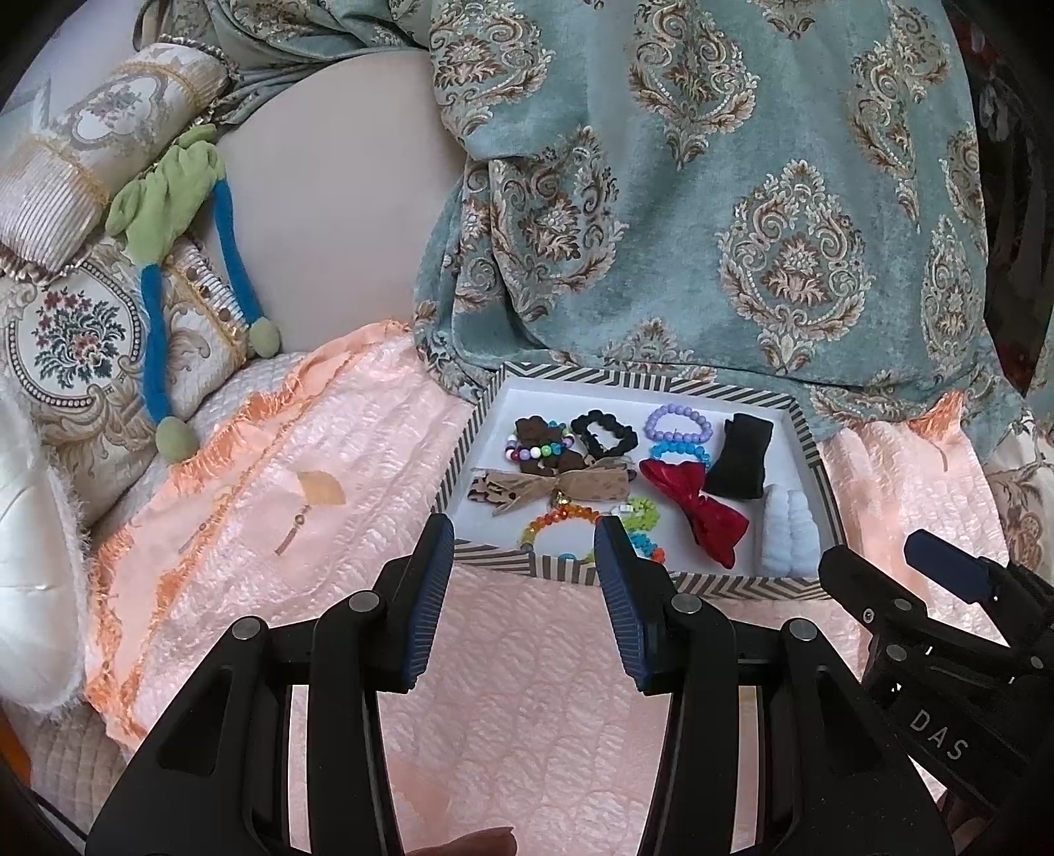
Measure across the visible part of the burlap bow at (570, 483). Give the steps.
True size ~ 13.5 cm
Edge pixels: (468, 494), (629, 478)
Size in the image = sqrt((629 - 468)**2 + (494 - 478)**2) = 162 px
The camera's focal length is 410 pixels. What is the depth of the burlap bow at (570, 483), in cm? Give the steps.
Distance = focal length * true size / size in the image = 410 * 13.5 / 162 = 34.2 cm
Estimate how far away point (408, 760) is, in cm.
17.9
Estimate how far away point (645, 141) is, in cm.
33.5
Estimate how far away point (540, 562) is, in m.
0.27
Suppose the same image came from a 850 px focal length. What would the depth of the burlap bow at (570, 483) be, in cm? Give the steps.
Distance = focal length * true size / size in the image = 850 * 13.5 / 162 = 70.8 cm
